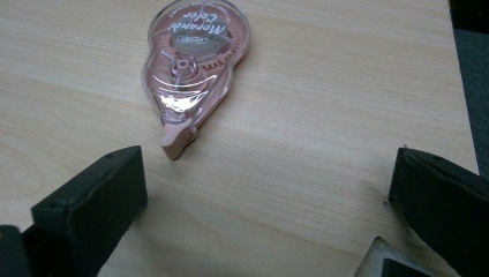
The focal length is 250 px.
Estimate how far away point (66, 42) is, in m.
0.141
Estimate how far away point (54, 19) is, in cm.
15.1
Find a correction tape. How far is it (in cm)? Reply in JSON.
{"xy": [198, 29], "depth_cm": 12.1}
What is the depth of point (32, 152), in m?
0.108
